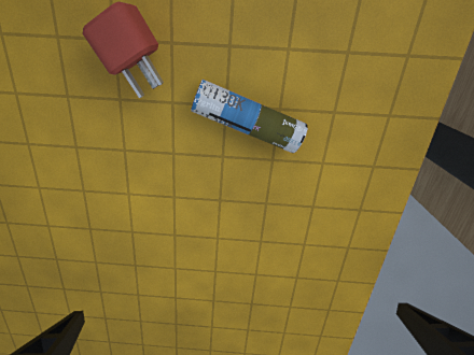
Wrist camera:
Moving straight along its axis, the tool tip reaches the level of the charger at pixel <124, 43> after 3 inches.
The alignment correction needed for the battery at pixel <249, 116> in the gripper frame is 1 inch right and 2 inches up.
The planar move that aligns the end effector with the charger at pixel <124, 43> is 2 inches left and 3 inches up.
